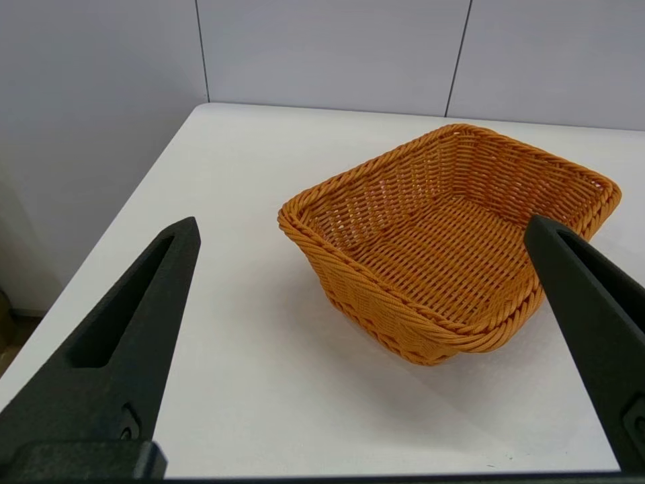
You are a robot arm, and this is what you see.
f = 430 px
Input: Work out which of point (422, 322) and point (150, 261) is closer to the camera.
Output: Point (150, 261)
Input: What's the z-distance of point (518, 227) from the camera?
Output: 47.7 cm
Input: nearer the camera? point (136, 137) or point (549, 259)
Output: Point (549, 259)
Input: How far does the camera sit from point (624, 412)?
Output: 7.9 cm
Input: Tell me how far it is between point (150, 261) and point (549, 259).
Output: 9.7 cm
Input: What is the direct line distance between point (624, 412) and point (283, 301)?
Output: 32.7 cm
